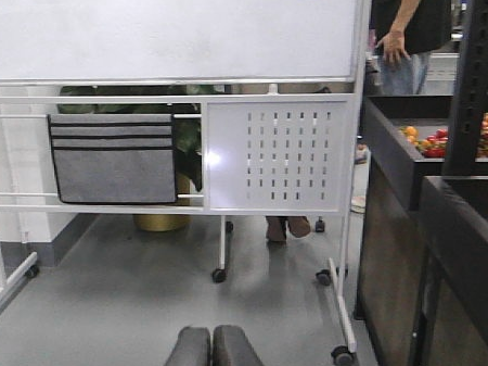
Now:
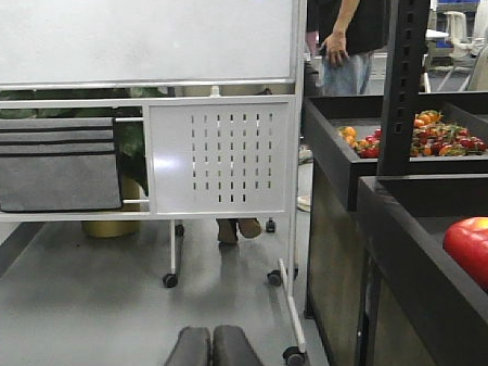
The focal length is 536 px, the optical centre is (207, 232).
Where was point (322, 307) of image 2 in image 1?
[374, 309]
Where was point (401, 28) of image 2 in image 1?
[476, 27]
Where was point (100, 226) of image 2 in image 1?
[151, 220]
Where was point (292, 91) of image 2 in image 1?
[351, 90]
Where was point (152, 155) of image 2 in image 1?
[208, 152]
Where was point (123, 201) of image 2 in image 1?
[177, 195]
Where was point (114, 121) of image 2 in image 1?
[172, 117]
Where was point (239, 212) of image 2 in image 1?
[291, 210]
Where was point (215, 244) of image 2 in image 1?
[263, 242]
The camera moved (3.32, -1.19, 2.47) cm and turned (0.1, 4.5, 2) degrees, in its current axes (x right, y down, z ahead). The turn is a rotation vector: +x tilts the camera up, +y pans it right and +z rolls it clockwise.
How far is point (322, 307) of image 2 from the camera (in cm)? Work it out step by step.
In image 1: (374, 309)
Lens distortion: small
Corrected for the turn = (374, 309) rotated by (-0.1, -4.5, -2) degrees = (331, 303)
Shift in x = 331 - 322 = 9 px, too small to triangulate
Depth: about 160.6 cm
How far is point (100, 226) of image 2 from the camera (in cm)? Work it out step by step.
In image 1: (151, 220)
Lens distortion: small
Corrected for the turn = (151, 220) rotated by (-0.1, -4.5, -2) degrees = (108, 224)
Shift in x = 108 - 100 = 8 px, too small to triangulate
Depth: about 257.1 cm
